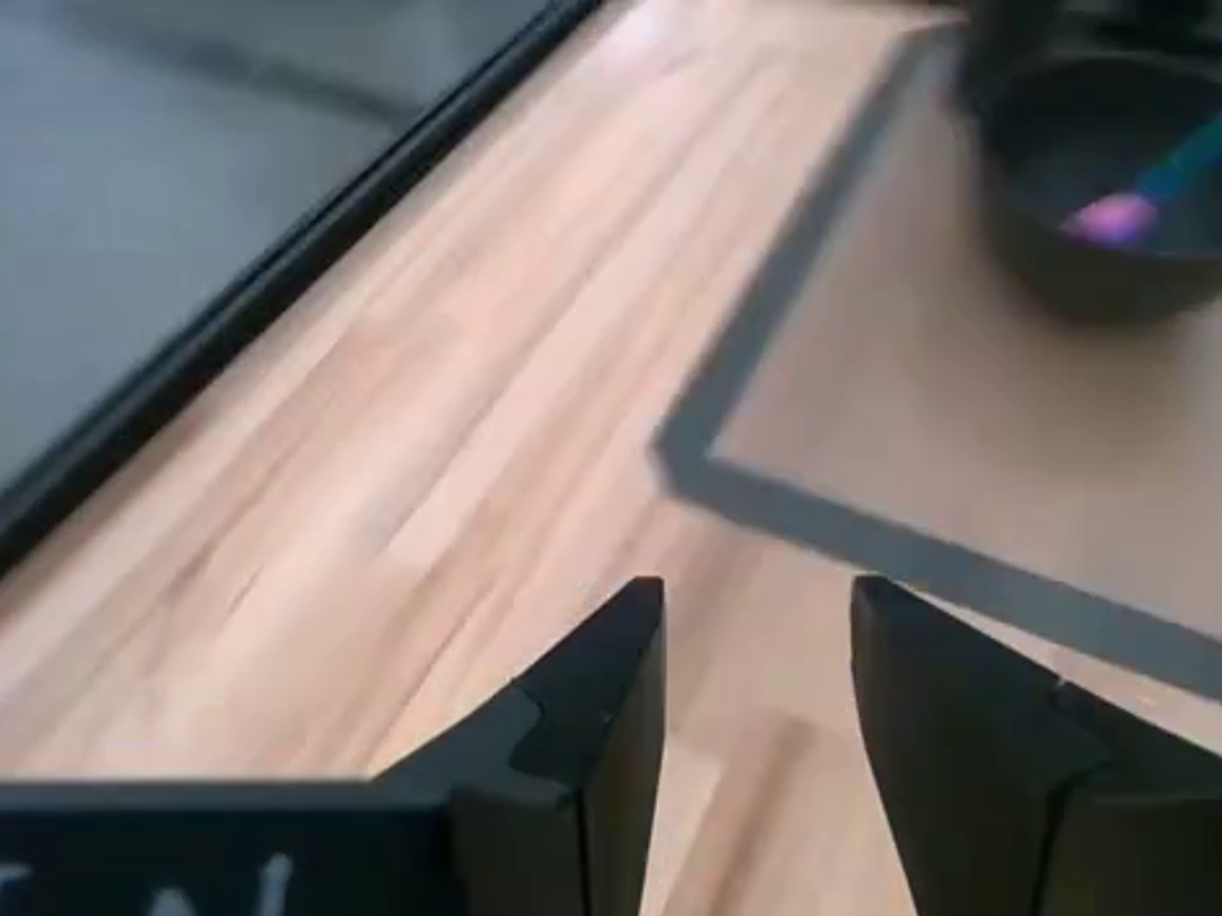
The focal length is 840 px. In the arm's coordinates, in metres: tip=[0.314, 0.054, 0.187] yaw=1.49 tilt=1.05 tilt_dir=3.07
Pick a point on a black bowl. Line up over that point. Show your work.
Black bowl: at (1085, 118)
Where the gripper would land: below the picture
Offset right in the picture ≈ 0.188 m
Offset up in the picture ≈ 0.349 m
Picture right, in the arm's axes = (cos(yaw), sin(yaw)) = (cos(1.49), sin(1.49)) = (0.081, 0.997)
Picture up, in the arm's axes = (-sin(yaw), cos(yaw)) = (-0.997, 0.081)
Move = offset right × picture right + offset up × picture up = 0.188 × (0.081, 0.997) + 0.349 × (-0.997, 0.081) = (-0.333, 0.216) m
New position = tip + move = (0.314, 0.054) + (-0.333, 0.216) = (-0.019, 0.270) m
Length of the move = √((-0.333)² + 0.216²) = 0.397 m
Lined up already (within 0.02 m)? 0.397 ≥ 0.02, so no
